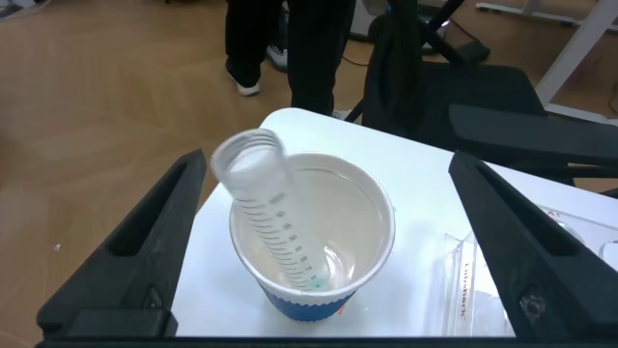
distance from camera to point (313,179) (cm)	17.4
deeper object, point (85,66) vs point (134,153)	point (85,66)
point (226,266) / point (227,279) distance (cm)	1.0
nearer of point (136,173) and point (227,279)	point (227,279)
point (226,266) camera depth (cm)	22.0
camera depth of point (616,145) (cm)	37.3
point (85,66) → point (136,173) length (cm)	81.0
